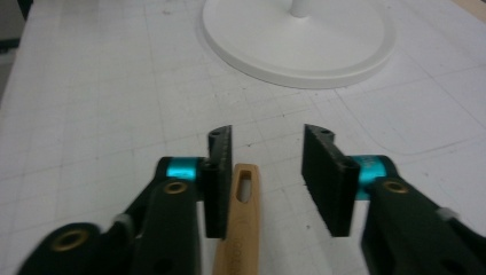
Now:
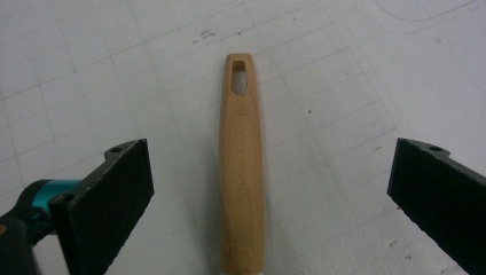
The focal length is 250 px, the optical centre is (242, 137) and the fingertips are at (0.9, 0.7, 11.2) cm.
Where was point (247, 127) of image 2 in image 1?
[246, 236]
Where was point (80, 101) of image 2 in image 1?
[92, 186]
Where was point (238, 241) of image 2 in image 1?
out of view
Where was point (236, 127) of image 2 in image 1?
[236, 235]
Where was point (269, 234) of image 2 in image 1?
out of view
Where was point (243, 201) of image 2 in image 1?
out of view
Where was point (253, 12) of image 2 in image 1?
[263, 129]
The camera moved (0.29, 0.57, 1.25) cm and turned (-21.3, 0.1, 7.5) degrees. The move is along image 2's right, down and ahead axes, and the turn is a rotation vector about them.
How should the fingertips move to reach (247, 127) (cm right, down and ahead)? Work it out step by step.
In image 1: (246, 236)
Lens distortion: small
Without the rotation = (246, 236) rotated by (21.3, -0.1, -7.5) degrees = (251, 137)
Disparity in y = 137 - 127 = 10 px
Pixels from centre = 137 - 137 = 0 px
Depth = (focal length × move down - pixels from centre × move ahead) / disparity = (250 × 0.57 - 0 × 1.25) / 10 = (142.5 - 0) / 10 = 142.5 / 10 = 14.2 cm
Right of the camera = (x - centre x) × depth / focal length = (247 - 242) × 14.2 / 250 = 0.3 cm
Down from the camera = (y - centre y) × depth / focal length = (127 - 137) × 14.2 / 250 = -0.6 cm
Offset = (right, down, depth) - fingertips = (0.3, -0.6, 14.2) - (0.9, 0.7, 11.2) = (-0.6, -1.3, 3.0) cm
Would the fingertips close on that exact spot? no
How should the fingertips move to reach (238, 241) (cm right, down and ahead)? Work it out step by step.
In image 1: out of view, so can't triangulate
Estimated depth ≈ 11.9 cm
Right of the camera = (x - centre x) × depth / focal length = (238 - 242) × 11.9 / 250 = -0.2 cm
Down from the camera = (y - centre y) × depth / focal length = (241 - 137) × 11.9 / 250 = 5.0 cm
Offset = (right, down, depth) - fingertips = (-0.2, 5.0, 11.9) - (0.9, 0.7, 11.2) = (-1.1, 4.3, 0.7) cm
Would the fingertips close on that exact spot? no
